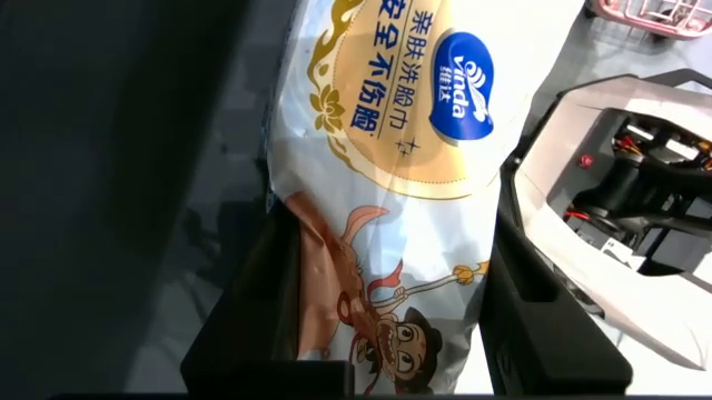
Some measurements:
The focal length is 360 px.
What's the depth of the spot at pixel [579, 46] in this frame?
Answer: I'd estimate 90.4 cm.
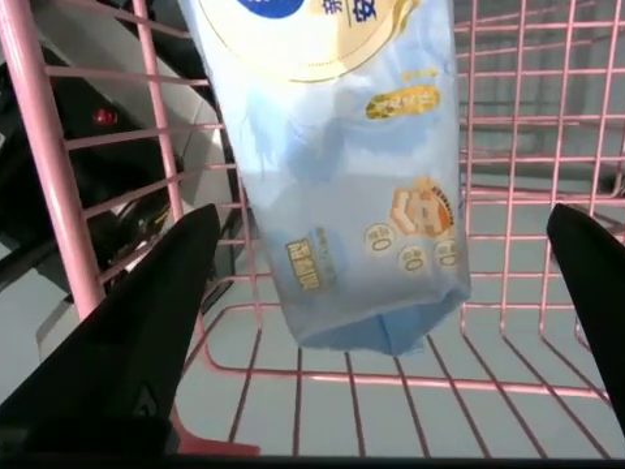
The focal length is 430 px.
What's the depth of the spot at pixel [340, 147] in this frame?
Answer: I'd estimate 12.5 cm.
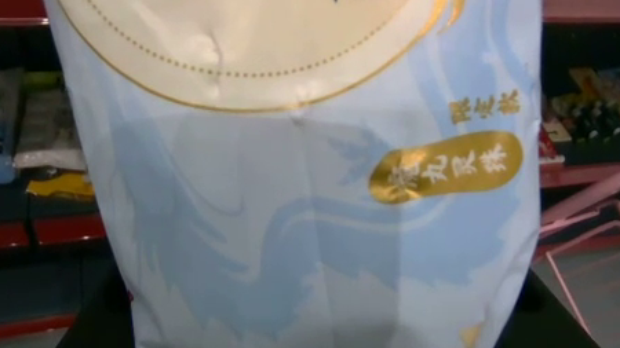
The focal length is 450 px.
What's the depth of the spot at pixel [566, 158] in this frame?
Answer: I'd estimate 92.1 cm.
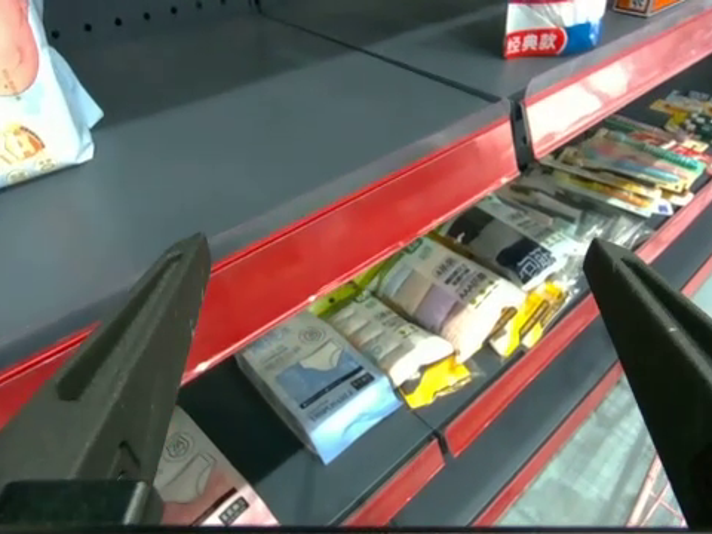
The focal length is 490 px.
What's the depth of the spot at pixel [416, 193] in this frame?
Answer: I'd estimate 27.5 cm.
